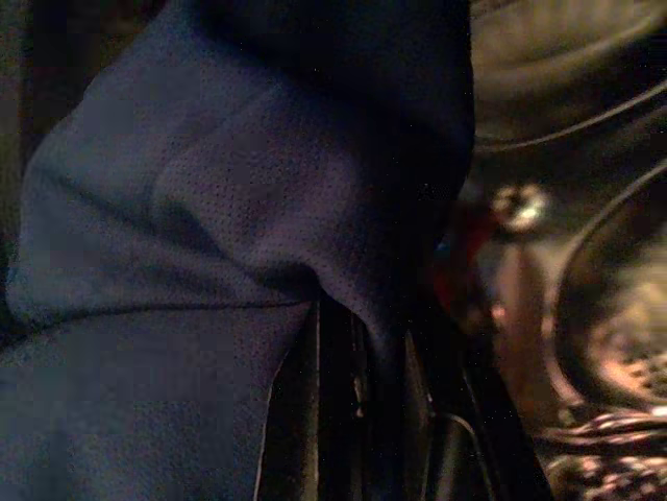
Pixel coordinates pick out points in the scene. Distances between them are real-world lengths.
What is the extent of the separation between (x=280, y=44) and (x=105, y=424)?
0.10 m

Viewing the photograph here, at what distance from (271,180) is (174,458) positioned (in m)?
0.07

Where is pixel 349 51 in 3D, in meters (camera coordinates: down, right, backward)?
(-0.050, 0.005, -0.103)

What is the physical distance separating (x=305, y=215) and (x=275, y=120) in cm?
2.3

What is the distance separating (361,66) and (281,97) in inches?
0.99

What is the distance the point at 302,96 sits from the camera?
9.2cm

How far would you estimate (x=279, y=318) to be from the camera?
4.02 inches

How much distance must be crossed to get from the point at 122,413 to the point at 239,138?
7.4cm

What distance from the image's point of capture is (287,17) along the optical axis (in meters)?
0.10

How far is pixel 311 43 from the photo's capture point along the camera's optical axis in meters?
0.10

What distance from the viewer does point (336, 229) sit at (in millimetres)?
85

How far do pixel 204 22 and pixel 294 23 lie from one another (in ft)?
0.07

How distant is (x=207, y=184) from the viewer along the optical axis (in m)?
0.09

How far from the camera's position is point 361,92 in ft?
0.34

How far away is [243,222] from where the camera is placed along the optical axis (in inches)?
3.49

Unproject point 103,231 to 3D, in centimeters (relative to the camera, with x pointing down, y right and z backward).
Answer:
(-0.5, -6.2, -11.1)

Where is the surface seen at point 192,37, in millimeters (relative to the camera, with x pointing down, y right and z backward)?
(-52, -34, -99)

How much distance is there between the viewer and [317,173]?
0.09 meters
